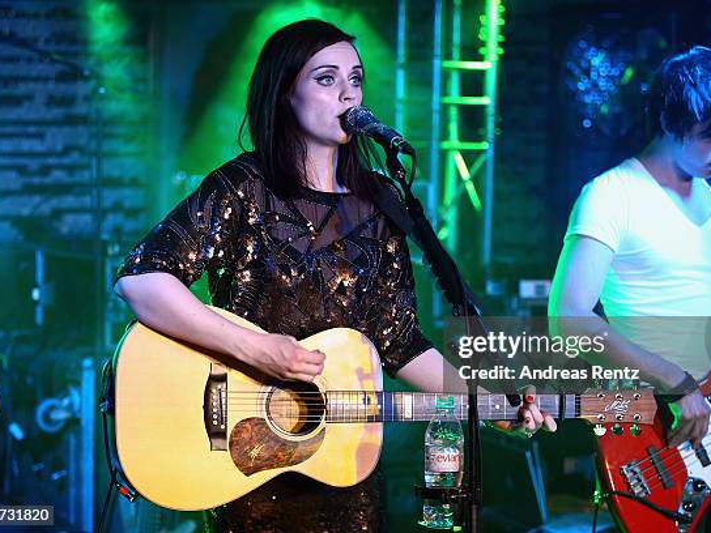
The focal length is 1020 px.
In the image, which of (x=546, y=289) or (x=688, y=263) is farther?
(x=546, y=289)

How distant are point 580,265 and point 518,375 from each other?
58cm

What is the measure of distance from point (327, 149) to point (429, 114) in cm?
303

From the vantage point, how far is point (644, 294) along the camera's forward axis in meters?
3.63

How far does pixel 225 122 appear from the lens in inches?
223

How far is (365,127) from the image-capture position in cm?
253

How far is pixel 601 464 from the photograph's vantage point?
3363mm

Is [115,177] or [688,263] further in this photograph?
[115,177]

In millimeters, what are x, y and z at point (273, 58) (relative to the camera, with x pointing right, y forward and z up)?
(-226, 2826, 578)

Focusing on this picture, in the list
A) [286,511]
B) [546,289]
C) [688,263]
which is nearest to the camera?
[286,511]

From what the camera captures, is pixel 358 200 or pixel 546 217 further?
pixel 546 217

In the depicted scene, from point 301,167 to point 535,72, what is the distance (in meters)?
3.03

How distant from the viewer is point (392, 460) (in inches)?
201

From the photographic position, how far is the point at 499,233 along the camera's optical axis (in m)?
5.75

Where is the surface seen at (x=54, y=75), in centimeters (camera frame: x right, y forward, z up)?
(-153, 518, 97)

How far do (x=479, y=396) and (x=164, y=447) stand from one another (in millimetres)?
829

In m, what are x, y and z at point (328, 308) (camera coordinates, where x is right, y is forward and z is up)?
(-0.07, 2.75, -0.11)

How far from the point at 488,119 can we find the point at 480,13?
0.57 metres

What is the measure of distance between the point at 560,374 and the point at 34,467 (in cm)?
259

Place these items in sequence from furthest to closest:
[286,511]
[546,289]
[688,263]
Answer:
[546,289] → [688,263] → [286,511]

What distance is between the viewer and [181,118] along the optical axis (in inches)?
223

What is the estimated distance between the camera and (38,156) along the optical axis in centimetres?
523

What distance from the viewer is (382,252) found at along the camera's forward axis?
2.83m
